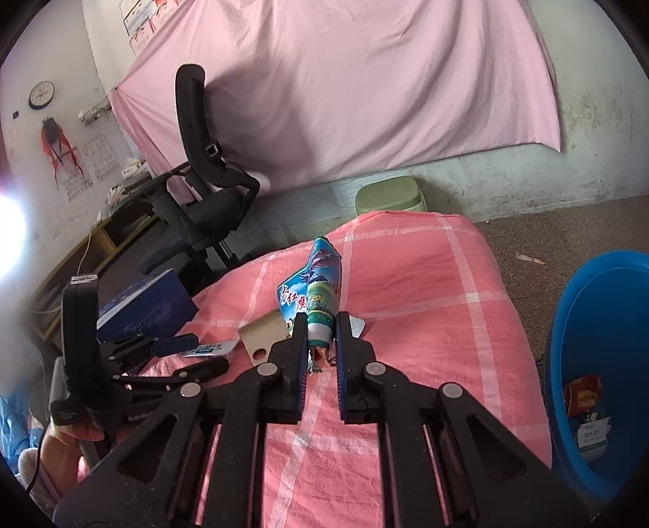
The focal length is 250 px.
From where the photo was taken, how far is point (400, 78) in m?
0.632

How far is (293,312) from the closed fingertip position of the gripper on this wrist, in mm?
21

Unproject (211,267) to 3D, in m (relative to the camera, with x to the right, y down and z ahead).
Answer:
(-0.730, 0.058, 1.572)

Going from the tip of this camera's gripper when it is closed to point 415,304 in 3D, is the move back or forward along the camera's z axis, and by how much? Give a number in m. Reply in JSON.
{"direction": "forward", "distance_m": 0.039}

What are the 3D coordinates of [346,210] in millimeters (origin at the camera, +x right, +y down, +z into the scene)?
(116, -209, 1074)

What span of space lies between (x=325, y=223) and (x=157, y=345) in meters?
0.994

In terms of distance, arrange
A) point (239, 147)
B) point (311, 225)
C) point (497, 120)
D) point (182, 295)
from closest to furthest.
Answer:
point (182, 295) < point (497, 120) < point (239, 147) < point (311, 225)

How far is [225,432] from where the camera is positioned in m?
0.049

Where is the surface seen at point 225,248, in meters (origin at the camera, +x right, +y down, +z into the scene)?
(-0.404, -0.041, 1.013)

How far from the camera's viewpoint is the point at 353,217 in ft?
3.563

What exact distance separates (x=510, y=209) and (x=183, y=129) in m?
1.261

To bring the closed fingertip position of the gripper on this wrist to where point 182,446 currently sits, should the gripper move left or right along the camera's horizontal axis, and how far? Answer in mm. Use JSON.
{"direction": "left", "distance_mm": 36}

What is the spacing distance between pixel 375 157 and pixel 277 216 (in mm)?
558

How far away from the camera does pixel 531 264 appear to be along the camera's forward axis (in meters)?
0.640

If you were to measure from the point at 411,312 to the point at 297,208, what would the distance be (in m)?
1.016

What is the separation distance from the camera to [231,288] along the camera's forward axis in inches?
11.65

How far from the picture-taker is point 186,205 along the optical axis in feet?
3.760

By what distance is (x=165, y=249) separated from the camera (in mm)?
682

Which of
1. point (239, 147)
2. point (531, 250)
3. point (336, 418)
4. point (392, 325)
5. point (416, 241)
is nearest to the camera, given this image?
point (336, 418)

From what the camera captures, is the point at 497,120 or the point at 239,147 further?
the point at 239,147

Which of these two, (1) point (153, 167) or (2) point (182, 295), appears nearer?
(2) point (182, 295)

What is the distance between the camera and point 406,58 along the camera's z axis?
0.582 metres

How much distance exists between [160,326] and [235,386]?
261mm

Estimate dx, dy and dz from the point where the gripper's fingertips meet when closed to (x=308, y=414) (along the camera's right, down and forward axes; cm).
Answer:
(-0.8, 5.9, 0.1)

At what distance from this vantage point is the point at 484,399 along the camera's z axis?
0.092m

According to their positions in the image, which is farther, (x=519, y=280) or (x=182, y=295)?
(x=519, y=280)

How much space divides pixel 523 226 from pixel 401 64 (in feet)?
2.588
